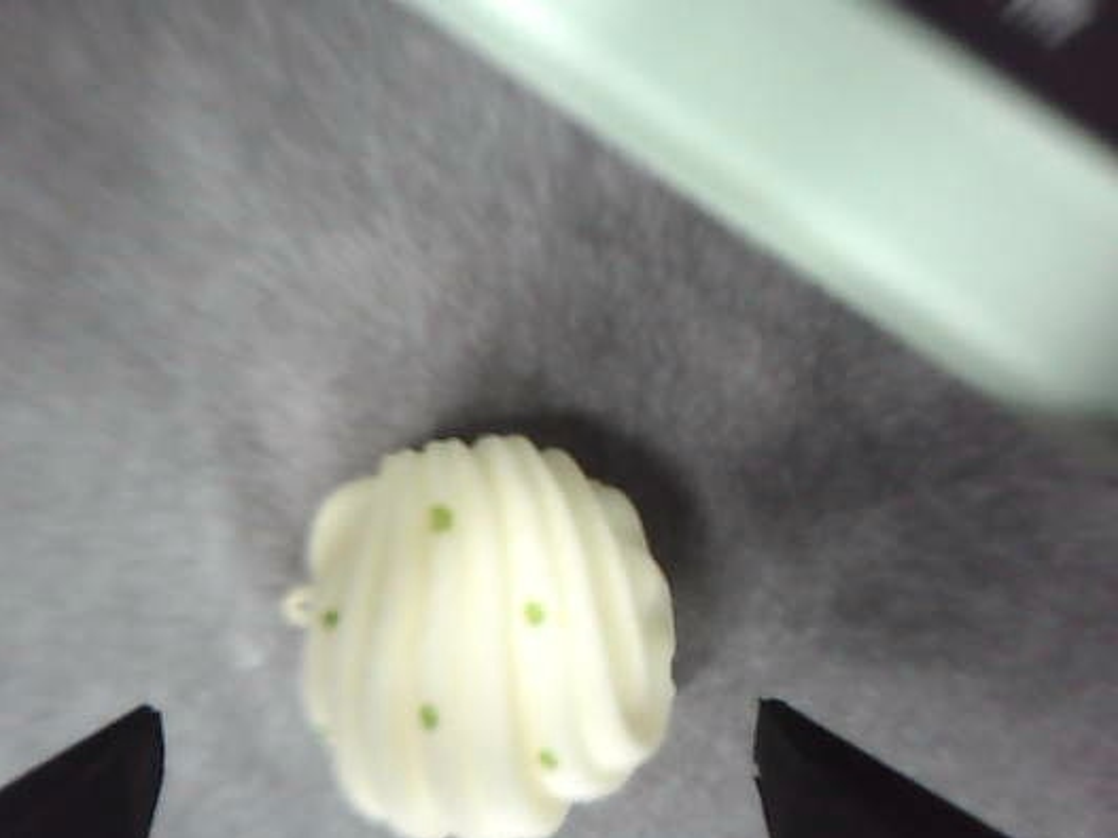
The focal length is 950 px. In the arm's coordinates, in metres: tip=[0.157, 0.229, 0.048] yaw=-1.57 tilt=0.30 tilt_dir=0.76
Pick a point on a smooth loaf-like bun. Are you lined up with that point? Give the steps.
Smooth loaf-like bun: at (484, 609)
Where the gripper would land: (463, 736)
Gap right in the image ≈ 0.003 m
Gap up in the image ≈ 0.018 m
Image right, in the arm's axes = (cos(yaw), sin(yaw)) = (cos(-1.57), sin(-1.57)) = (0.001, -1.000)
Image up, in the arm's axes = (-sin(yaw), cos(yaw)) = (1.000, 0.001)
Move = gap right × image right + gap up × image up = 0.003 × (0.001, -1.000) + 0.018 × (1.000, 0.001) = (0.018, -0.003) m
New position = tip + move = (0.157, 0.229) + (0.018, -0.003) = (0.175, 0.226) m
Distance to move = √(0.018² + (-0.003)²) = 0.018 m
Lined up (within 0.02 m)? 0.018 < 0.02, so yes
